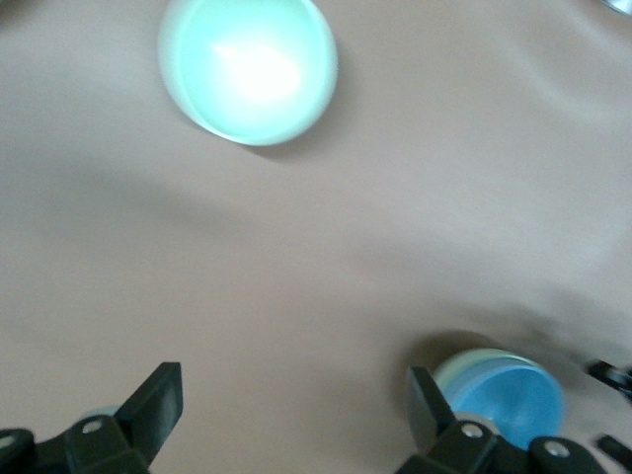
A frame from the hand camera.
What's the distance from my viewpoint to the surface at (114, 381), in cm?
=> Maybe 42.1cm.
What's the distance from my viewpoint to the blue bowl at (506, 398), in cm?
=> Maybe 40.7cm.
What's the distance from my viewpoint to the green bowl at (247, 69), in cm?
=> Maybe 35.8cm.
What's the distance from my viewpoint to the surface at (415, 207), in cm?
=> Maybe 39.7cm.
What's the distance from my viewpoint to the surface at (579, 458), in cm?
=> Maybe 9.2cm.
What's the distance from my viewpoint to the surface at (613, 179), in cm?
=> Maybe 39.8cm.
